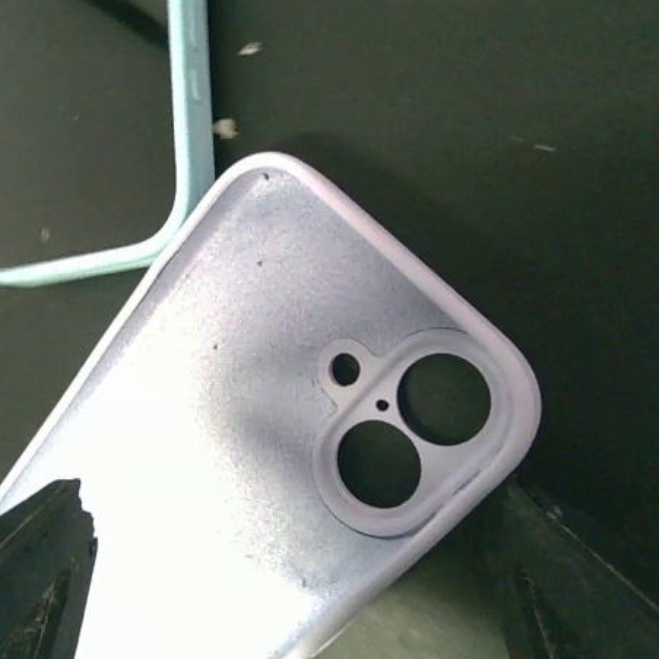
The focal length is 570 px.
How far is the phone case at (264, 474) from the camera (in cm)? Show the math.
Real size ≈ 8.3 cm
Edges: (106, 335), (389, 583)
Size in pixels = √((389 − 106)² + (583 − 335)²) = 376 px
Distance from the camera = focal length × real size ÷ size in pixels = 570 × 8.3 ÷ 376 = 12.6 cm
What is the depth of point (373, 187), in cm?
11.0
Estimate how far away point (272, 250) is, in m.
0.12
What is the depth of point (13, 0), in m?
0.16
